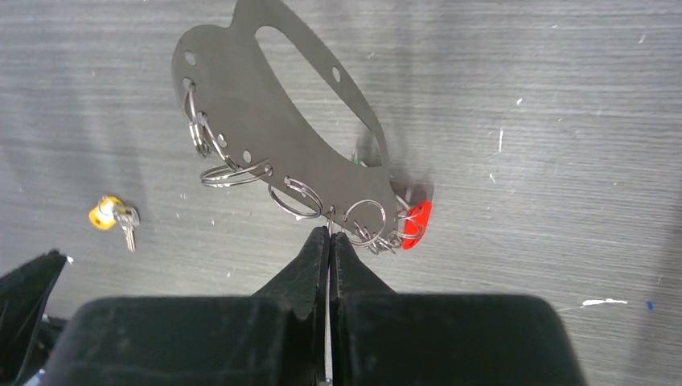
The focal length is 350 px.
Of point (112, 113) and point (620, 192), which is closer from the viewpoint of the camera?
point (620, 192)

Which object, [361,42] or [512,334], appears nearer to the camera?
[512,334]

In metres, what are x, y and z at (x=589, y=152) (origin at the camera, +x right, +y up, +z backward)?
(0.154, 0.028, -0.211)

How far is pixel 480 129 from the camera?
0.22 meters

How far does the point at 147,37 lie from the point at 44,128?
14.3 cm

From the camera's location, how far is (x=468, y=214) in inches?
9.68

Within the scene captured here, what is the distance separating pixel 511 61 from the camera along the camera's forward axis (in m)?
0.20

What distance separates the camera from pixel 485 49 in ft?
0.66

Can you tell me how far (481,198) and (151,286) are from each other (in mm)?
328

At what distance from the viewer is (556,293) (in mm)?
257

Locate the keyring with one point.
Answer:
[265,129]

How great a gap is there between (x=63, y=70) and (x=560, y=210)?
38.0cm

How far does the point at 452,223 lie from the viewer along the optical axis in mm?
252

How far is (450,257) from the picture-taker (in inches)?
10.42

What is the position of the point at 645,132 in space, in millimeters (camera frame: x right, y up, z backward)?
(179, 38, -200)

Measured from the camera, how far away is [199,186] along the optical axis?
0.946ft

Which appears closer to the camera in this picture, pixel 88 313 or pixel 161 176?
pixel 88 313

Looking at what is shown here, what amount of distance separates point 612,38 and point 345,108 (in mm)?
152
